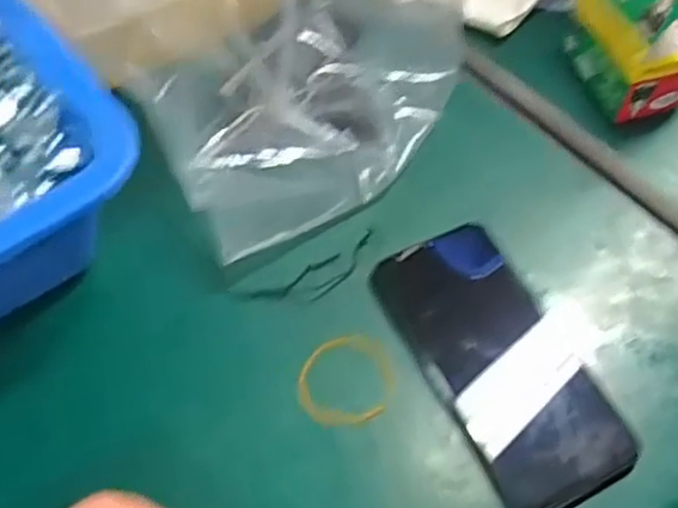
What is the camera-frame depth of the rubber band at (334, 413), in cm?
39.7
